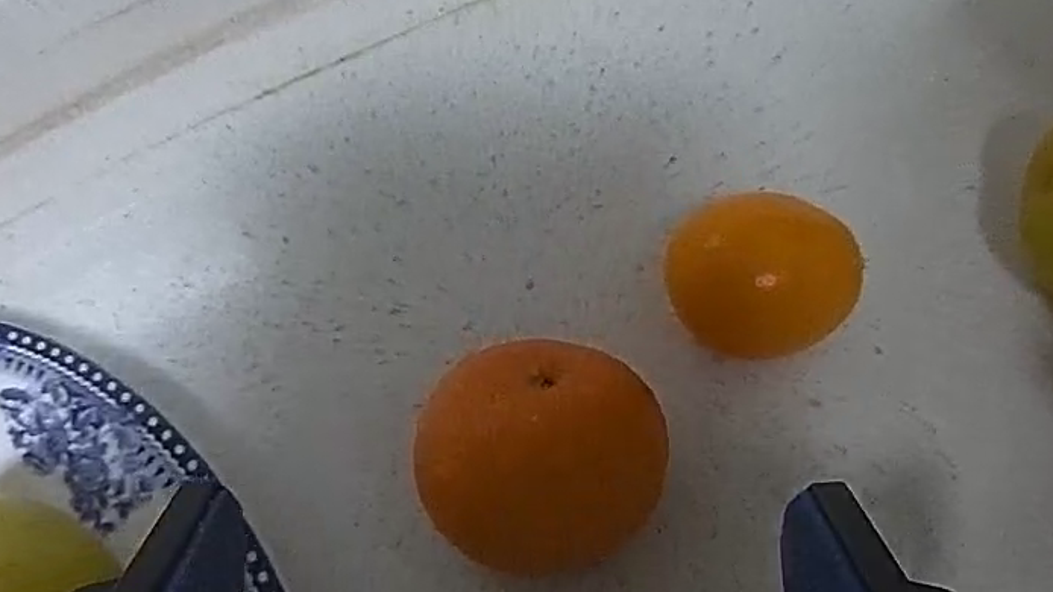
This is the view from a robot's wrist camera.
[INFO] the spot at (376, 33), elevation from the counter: 0.0 cm
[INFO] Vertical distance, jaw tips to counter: 2.9 cm
